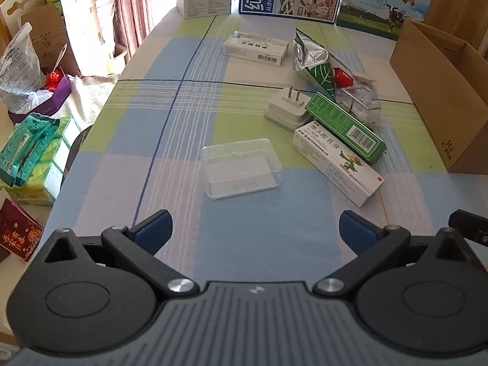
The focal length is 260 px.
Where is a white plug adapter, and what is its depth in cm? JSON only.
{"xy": [288, 107], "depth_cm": 35.2}
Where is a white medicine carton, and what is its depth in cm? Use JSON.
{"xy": [336, 163], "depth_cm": 29.1}
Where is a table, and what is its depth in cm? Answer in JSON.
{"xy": [165, 124], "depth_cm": 34.9}
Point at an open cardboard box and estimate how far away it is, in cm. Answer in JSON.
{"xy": [466, 110], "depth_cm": 28.6}
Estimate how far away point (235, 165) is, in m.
0.307
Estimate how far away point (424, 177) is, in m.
0.322
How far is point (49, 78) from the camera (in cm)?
73.9
